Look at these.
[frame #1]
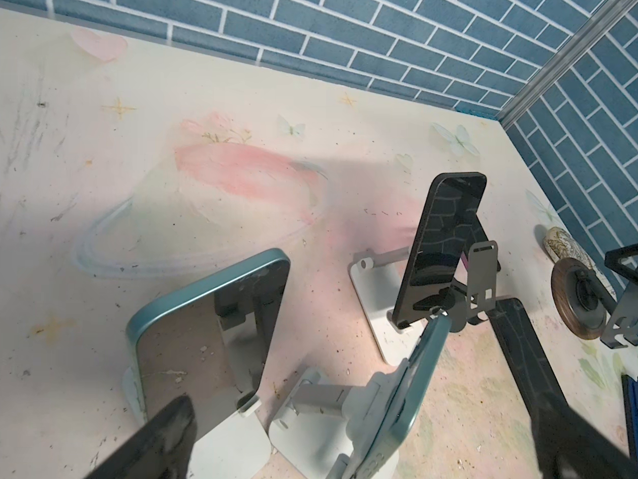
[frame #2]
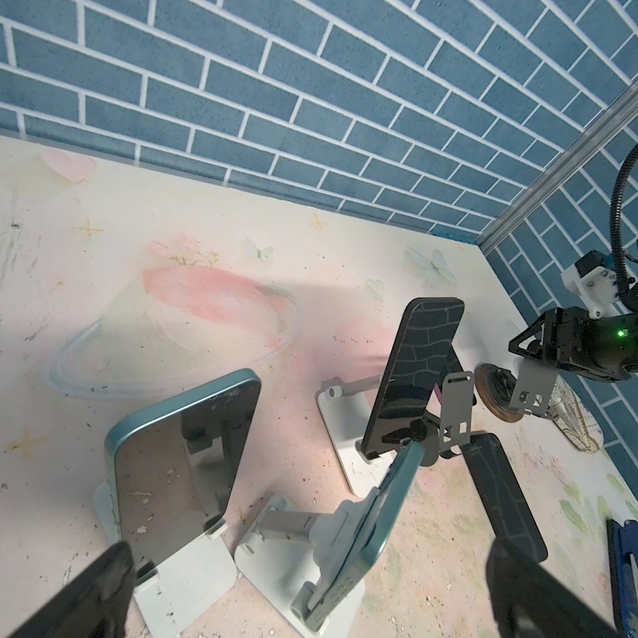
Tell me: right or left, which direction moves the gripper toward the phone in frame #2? Right.
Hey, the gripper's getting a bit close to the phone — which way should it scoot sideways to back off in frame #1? Left.
